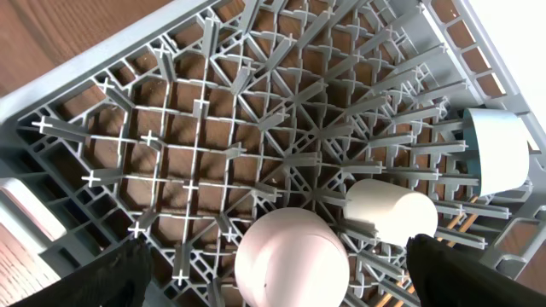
- Hand cam up/down from the gripper axis for the pinkish-white bowl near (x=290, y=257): down
- forward distance from the jaw tips along the approach axis to the pinkish-white bowl: 11.6 centimetres
- the pinkish-white bowl left/right of gripper: right
